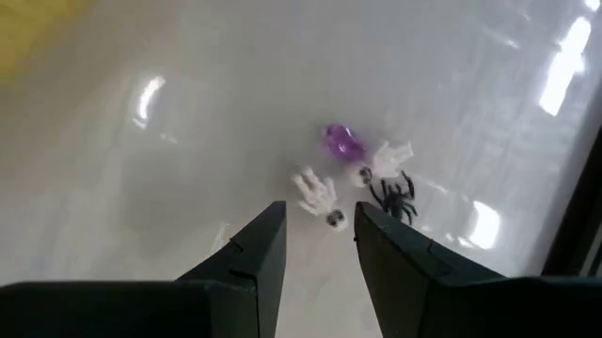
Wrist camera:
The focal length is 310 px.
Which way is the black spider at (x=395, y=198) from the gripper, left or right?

right

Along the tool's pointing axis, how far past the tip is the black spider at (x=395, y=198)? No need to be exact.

about 2 in

